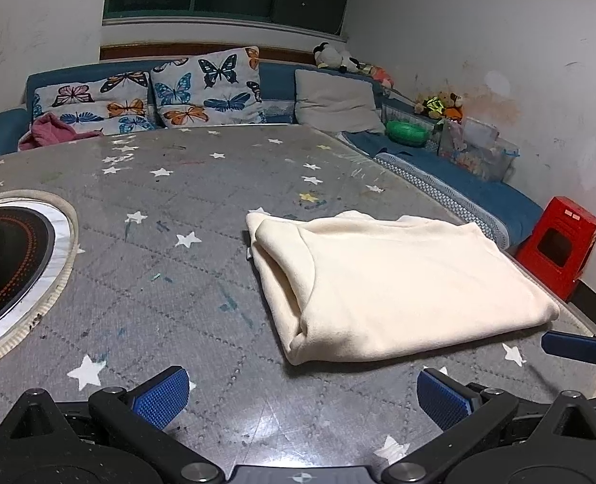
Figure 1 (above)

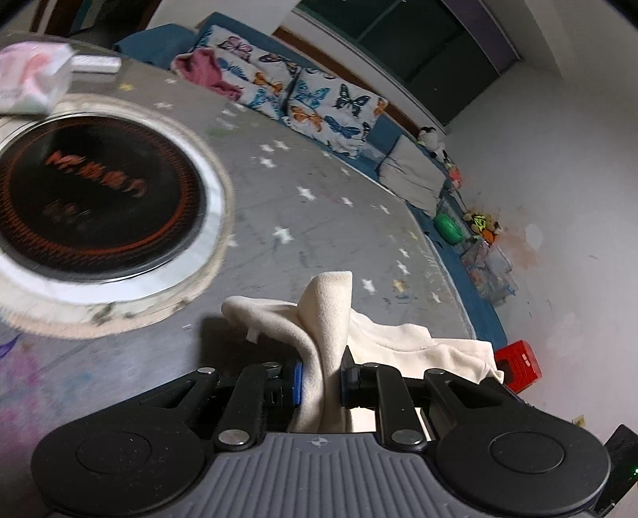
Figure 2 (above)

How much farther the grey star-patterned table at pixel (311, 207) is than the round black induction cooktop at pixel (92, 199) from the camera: 208mm.
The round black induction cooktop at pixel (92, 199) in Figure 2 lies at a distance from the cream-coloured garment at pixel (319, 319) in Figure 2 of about 215mm.
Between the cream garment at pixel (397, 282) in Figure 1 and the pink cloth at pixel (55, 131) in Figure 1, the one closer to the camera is the cream garment.
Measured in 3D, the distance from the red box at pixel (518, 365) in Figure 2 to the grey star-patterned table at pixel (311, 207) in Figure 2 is 1716mm.
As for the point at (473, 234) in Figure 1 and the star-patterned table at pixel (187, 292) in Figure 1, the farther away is the point at (473, 234) in Figure 1.
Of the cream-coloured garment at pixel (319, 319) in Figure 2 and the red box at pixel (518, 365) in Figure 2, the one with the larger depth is the red box.
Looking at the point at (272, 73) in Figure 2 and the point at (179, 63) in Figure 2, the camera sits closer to the point at (179, 63) in Figure 2.
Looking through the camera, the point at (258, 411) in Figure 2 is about 72mm away.
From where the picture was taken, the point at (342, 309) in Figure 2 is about 143mm away.
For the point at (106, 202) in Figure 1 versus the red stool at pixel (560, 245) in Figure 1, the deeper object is the red stool at pixel (560, 245) in Figure 1.
